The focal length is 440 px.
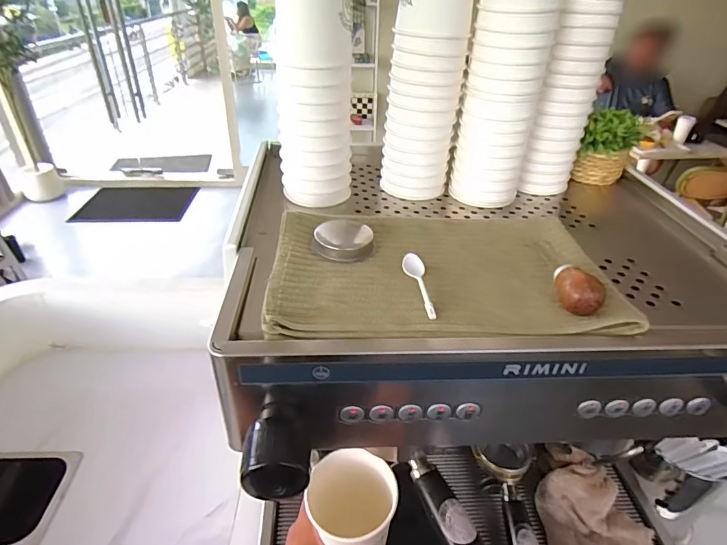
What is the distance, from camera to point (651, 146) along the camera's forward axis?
2.411 meters

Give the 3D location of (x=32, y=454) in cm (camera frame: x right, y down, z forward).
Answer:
(-53.5, 29.4, 69.4)

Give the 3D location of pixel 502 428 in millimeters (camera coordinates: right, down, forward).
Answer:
(144, 162, 459)

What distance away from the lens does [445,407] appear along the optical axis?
1.195 ft

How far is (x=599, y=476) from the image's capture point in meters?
0.528

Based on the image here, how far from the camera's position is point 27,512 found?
0.648 meters

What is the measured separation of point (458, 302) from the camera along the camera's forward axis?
37.7 cm

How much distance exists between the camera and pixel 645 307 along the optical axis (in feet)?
1.314

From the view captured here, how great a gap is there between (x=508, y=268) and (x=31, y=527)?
30.09 inches

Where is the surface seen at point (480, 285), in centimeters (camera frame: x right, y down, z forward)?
(10.7, 1.1, 40.4)

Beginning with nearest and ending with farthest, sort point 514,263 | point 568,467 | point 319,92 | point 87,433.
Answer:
point 514,263 → point 319,92 → point 568,467 → point 87,433

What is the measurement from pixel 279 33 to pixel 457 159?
0.256m

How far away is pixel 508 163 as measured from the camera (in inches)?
21.37

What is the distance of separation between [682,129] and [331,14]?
8.603 feet

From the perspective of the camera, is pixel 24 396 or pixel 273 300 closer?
pixel 273 300

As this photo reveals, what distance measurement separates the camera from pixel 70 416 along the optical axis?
777 mm

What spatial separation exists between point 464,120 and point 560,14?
0.138 meters

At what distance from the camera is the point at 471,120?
53.2 cm

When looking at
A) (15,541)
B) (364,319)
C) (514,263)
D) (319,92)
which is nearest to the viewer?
(364,319)

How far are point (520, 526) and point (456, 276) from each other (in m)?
0.325

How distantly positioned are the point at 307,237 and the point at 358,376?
0.171 m

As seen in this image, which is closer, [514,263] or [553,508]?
[514,263]

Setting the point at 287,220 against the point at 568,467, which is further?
the point at 568,467
